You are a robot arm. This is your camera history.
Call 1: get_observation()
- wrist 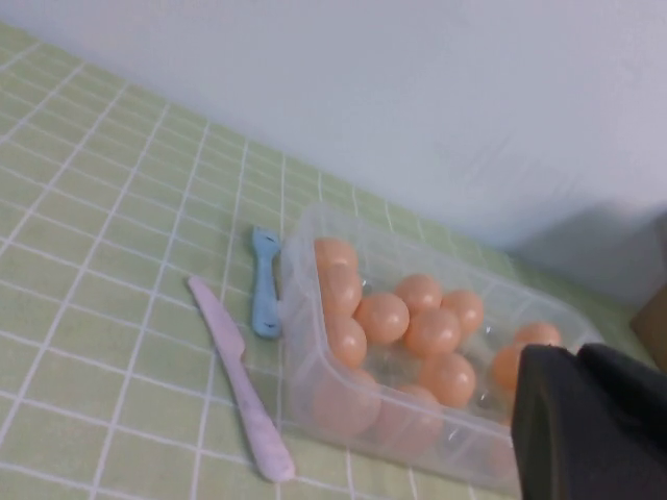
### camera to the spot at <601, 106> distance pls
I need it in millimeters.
About 728 millimetres.

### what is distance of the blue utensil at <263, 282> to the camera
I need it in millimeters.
About 485 millimetres.

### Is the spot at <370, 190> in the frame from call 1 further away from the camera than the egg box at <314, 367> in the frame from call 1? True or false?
True.

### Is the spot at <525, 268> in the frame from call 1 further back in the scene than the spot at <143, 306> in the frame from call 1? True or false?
True.

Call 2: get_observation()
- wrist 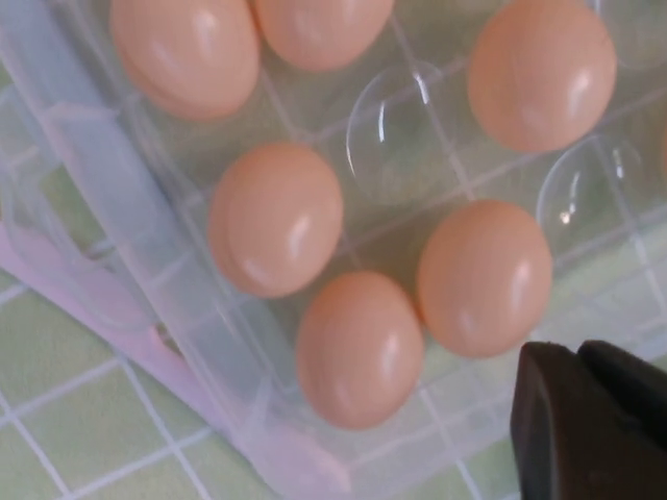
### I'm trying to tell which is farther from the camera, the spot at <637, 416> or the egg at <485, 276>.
The egg at <485, 276>.

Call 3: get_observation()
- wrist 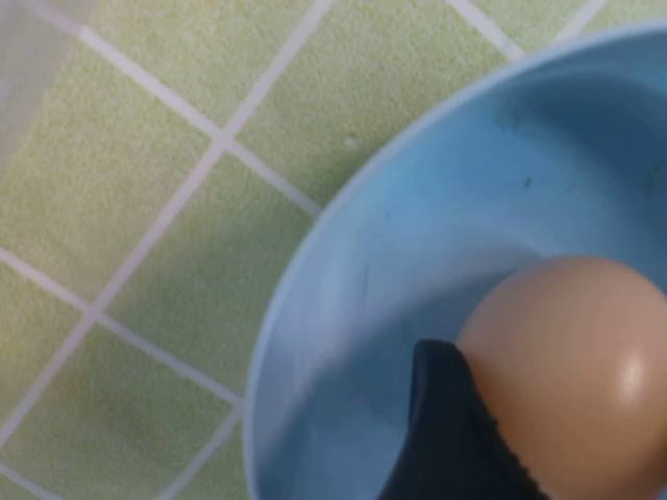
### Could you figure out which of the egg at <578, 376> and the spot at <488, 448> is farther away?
The egg at <578, 376>.

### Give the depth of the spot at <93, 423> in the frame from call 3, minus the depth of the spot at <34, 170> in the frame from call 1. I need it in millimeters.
-336 millimetres.

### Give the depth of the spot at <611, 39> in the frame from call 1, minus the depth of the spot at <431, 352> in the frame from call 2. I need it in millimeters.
463 millimetres.

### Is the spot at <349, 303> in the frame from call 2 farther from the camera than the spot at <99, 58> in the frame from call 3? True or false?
True.

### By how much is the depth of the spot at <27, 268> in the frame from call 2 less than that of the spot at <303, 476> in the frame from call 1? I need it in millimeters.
152 millimetres.

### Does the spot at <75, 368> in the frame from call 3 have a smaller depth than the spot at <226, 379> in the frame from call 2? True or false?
True.

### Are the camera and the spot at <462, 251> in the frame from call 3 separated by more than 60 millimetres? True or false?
True.

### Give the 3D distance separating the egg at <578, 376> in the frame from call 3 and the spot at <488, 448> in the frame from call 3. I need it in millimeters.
About 37 millimetres.

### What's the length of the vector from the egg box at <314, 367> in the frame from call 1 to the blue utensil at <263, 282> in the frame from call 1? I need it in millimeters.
About 136 millimetres.

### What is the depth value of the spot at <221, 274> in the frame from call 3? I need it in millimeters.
About 124 millimetres.

